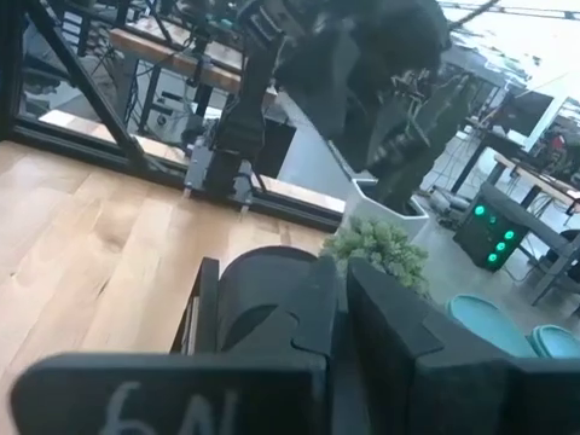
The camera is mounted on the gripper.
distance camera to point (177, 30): 208.1 cm.
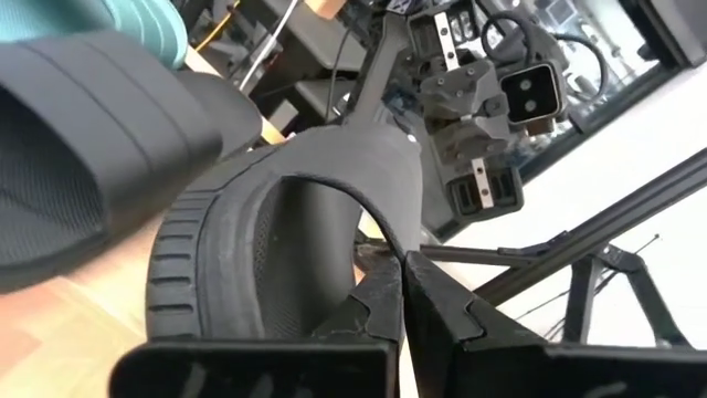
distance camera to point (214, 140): 18.5 cm.
